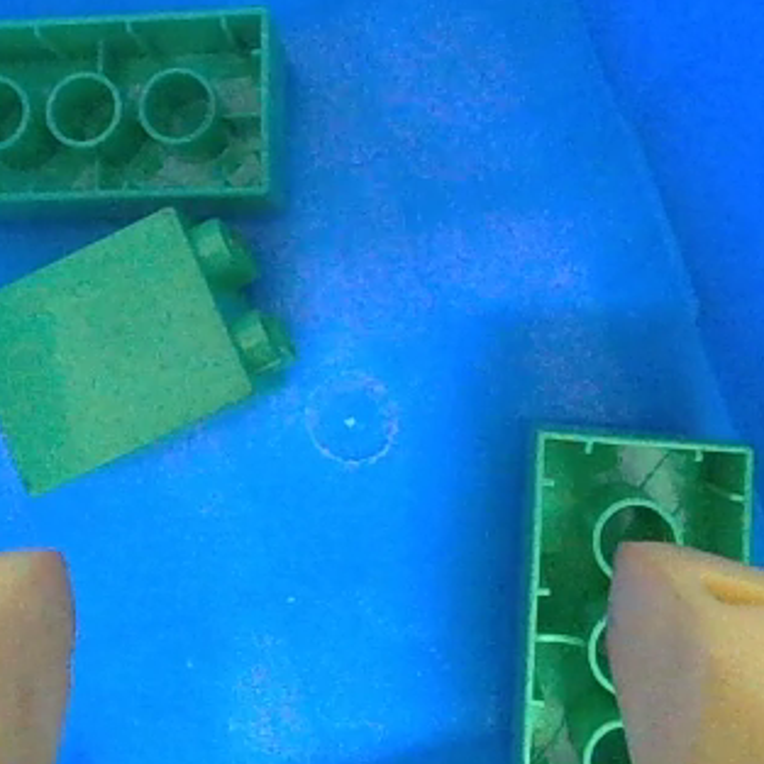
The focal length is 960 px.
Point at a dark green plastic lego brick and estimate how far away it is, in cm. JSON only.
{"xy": [111, 115], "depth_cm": 16.7}
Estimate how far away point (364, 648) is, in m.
0.164
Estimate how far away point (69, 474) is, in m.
0.142
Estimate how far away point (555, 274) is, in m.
0.167
